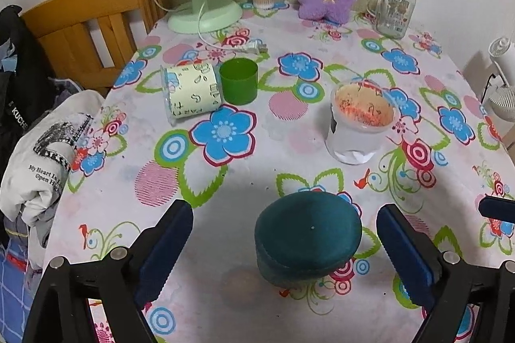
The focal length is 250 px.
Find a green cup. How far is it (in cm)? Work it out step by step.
Pixel: (239, 72)
Edge pixels: (238, 57), (238, 105)
Size in pixels = 105 - 57 = 48 px
True size: about 6.7 cm
Distance from the camera = focal length * true size / size in pixels = 250 * 6.7 / 48 = 34.9 cm
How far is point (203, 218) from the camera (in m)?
0.232
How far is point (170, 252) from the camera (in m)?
0.083
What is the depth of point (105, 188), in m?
0.236
